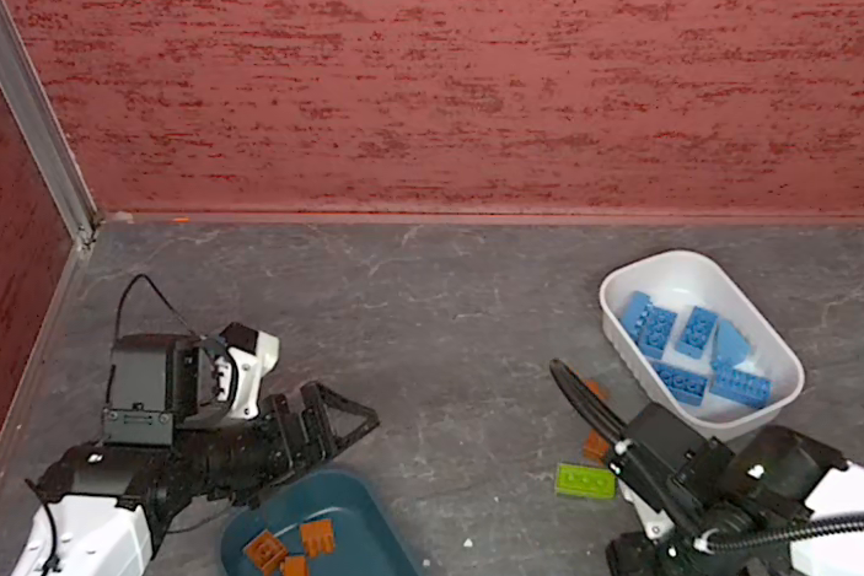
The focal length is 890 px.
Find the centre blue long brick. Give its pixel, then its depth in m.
(693, 337), 1.099 m
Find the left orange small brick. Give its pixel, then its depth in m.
(269, 554), 0.904 m
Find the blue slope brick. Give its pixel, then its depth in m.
(729, 345), 1.109 m
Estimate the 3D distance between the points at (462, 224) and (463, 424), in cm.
33.7
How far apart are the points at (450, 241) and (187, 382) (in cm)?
61.3
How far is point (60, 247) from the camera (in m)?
1.260
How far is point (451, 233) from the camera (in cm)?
124.3
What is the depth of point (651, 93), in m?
1.122
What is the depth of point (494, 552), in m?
0.934
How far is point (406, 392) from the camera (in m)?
1.064
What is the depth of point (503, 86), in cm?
110.7
